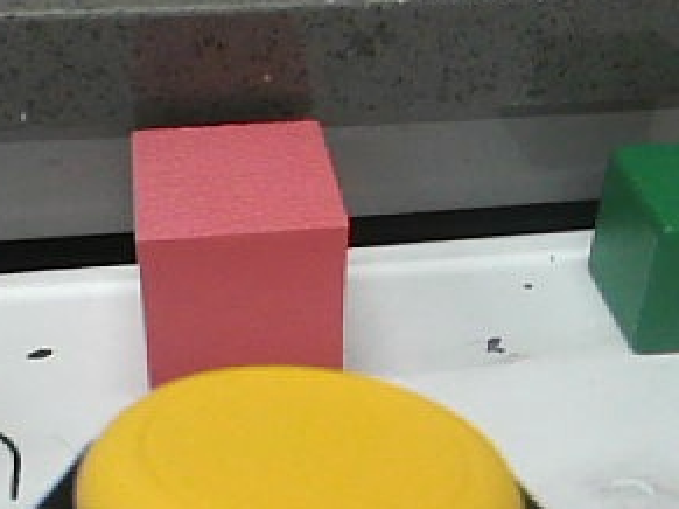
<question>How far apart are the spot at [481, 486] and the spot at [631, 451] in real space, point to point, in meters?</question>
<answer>0.248 m</answer>
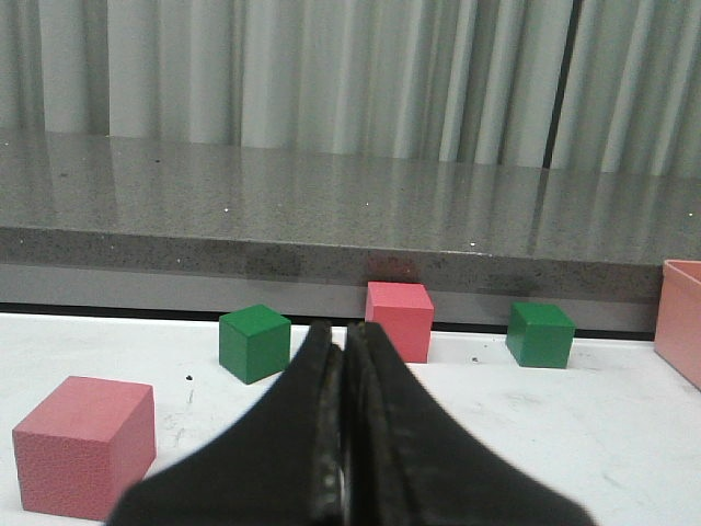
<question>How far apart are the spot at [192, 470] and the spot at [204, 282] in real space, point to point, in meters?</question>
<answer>0.536 m</answer>
